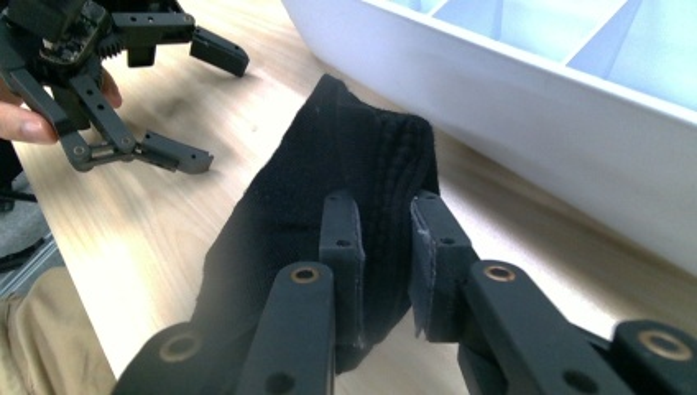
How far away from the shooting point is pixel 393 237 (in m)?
0.092

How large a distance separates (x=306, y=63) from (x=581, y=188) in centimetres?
19.0

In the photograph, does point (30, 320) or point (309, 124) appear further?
point (30, 320)

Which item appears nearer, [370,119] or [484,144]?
[370,119]

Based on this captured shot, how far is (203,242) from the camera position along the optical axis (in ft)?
0.692

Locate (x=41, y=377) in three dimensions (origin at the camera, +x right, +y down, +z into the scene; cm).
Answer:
(-24.5, 14.4, 28.4)

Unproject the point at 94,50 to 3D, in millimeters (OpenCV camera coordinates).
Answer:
(-146, -85, 205)

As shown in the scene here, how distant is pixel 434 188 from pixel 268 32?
0.234m

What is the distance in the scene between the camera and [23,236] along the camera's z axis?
4.032ft

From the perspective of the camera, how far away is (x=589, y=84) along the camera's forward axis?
0.094 metres

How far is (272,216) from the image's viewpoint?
0.355ft

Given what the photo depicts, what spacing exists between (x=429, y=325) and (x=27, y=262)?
5.243ft

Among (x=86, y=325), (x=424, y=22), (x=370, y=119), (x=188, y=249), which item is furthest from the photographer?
(x=86, y=325)

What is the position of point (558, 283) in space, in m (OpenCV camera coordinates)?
(0.087, 0.036, 0.147)

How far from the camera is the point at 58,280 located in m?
0.322

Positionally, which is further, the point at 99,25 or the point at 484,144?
the point at 99,25

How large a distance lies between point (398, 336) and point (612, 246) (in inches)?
3.80

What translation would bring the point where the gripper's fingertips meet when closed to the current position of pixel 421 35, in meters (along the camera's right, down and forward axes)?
(0.018, -0.066, 0.018)

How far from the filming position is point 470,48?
0.117 meters

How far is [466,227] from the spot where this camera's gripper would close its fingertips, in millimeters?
73

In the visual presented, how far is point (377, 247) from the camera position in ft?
0.301

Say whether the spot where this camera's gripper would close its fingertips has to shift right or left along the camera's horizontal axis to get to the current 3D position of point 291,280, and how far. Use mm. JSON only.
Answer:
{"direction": "left", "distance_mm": 19}

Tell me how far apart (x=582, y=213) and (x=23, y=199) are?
5.367 feet

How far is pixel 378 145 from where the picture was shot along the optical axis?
0.334 feet

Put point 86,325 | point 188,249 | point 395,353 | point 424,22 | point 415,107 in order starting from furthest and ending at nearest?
point 86,325, point 188,249, point 415,107, point 395,353, point 424,22

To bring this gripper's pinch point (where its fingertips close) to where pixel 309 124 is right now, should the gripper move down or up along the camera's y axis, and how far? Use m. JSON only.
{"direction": "up", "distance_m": 0.029}

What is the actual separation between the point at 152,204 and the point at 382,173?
0.643 ft
